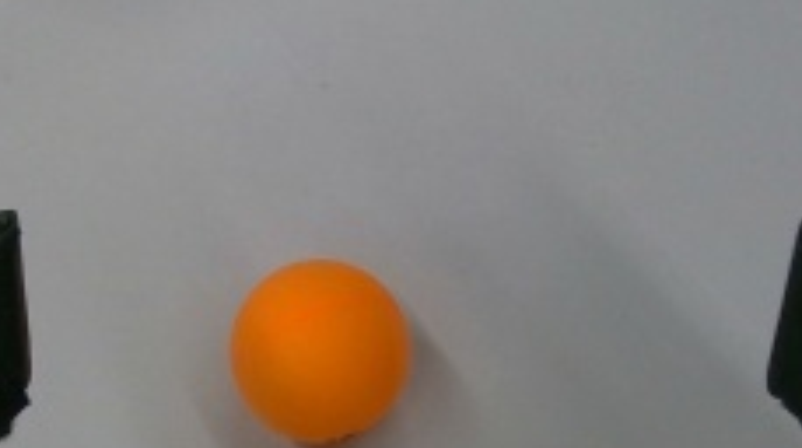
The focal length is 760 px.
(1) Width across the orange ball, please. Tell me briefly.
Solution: Roughly 0.038 metres.
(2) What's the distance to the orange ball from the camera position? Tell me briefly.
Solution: Roughly 0.154 metres.
